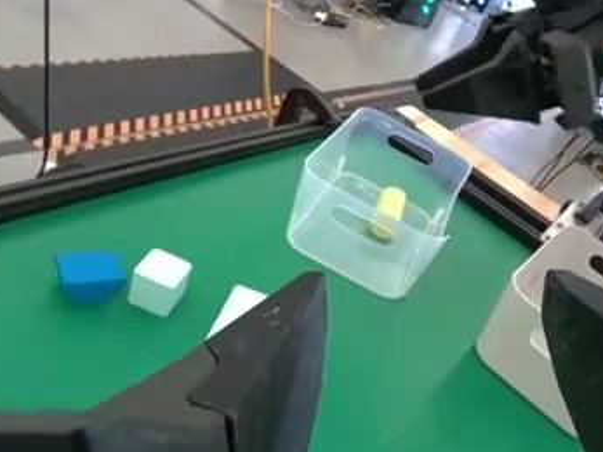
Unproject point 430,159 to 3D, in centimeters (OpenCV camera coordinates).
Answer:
(14.9, -7.7, 63.6)

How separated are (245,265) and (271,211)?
8.5cm

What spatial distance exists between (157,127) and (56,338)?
1.909 m

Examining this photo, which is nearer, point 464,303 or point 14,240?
point 14,240

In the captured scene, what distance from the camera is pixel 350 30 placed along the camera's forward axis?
4.000 m

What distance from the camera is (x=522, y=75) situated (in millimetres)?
346

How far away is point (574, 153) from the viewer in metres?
3.292

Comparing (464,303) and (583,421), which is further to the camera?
(464,303)

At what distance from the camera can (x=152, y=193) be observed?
0.522 meters

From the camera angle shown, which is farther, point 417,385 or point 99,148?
point 99,148

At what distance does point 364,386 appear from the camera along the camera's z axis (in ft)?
1.389

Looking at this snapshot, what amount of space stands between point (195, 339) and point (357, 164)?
32.4cm

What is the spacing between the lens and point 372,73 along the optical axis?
3451 millimetres

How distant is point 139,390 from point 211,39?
315.4cm

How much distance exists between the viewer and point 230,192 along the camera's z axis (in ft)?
1.845

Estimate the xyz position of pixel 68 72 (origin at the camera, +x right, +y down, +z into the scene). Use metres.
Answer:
(-0.897, -0.602, 2.310)

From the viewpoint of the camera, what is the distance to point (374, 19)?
4382 mm
